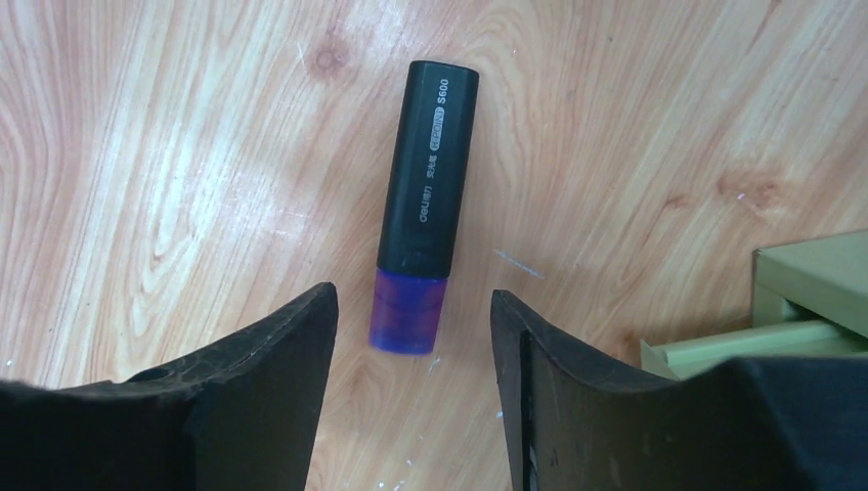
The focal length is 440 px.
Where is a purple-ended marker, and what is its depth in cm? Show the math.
Location: (435, 127)
Opposite edges: (399, 353), (445, 64)
Span in pixels = sqrt((445 - 399)**2 + (353 - 64)**2) = 293 px
True span ~ 10.6 cm
Distance from the camera = focal length * true span / span in pixels = 440 * 10.6 / 293 = 15.9 cm
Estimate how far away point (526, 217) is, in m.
0.17
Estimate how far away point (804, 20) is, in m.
0.16
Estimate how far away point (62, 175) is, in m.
0.16
